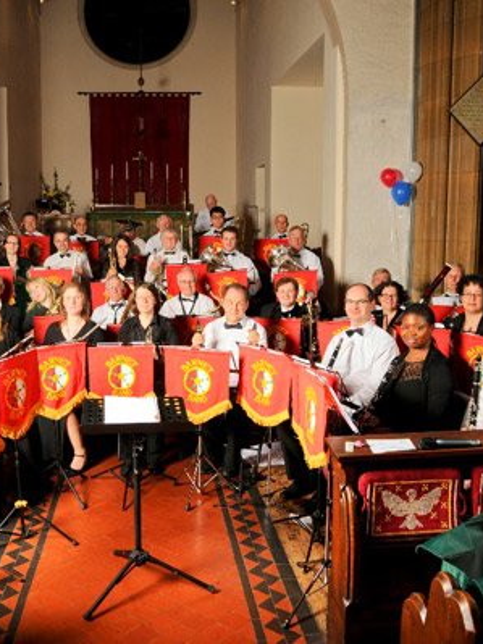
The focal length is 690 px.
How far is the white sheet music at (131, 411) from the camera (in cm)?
428.3
